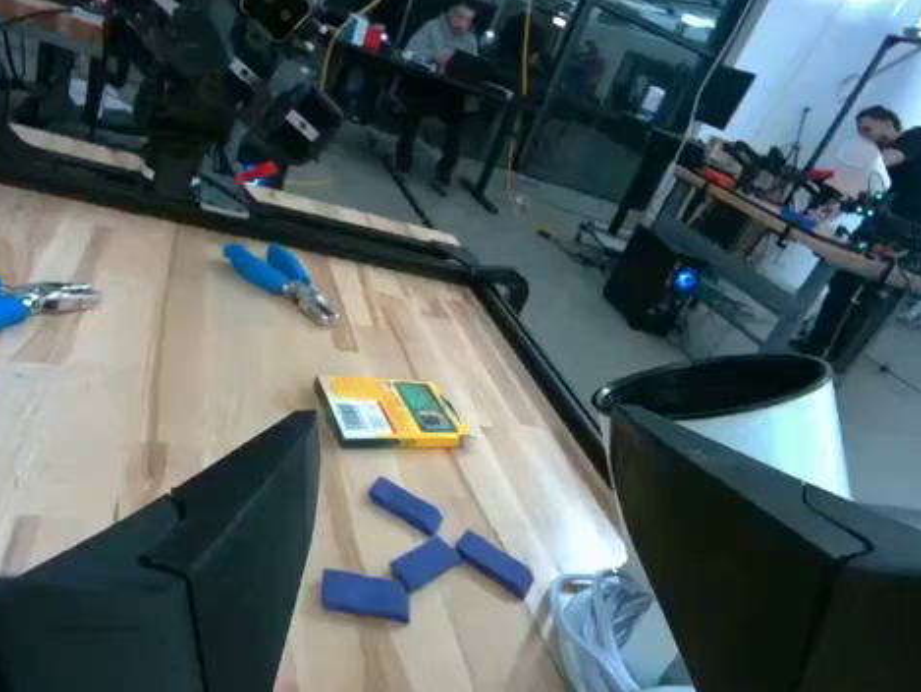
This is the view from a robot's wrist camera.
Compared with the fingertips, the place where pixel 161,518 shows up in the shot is lower.
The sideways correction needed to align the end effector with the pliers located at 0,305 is 0.291 m to the left.
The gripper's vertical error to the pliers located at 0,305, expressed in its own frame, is 0.076 m down.
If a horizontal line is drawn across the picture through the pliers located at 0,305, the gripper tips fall below it.
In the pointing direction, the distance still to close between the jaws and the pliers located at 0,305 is 0.308 m.
